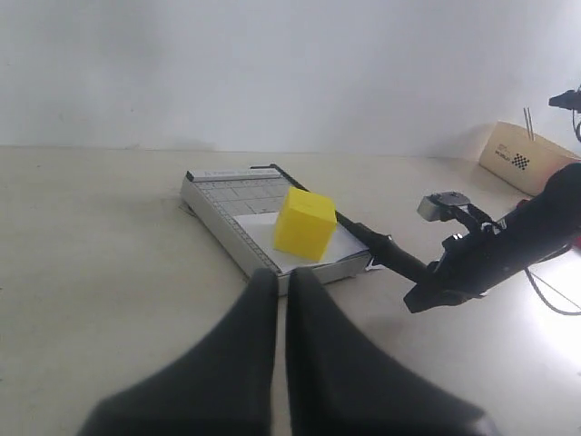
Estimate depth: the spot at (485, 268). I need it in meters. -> The depth is 0.482 meters.
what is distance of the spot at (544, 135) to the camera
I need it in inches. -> Roughly 66.8 inches.
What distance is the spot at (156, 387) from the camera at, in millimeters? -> I'd say 63 millimeters.
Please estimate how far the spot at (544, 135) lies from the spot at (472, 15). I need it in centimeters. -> Around 91.3 centimeters.
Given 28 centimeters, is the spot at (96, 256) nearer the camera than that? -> no
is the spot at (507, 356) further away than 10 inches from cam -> yes
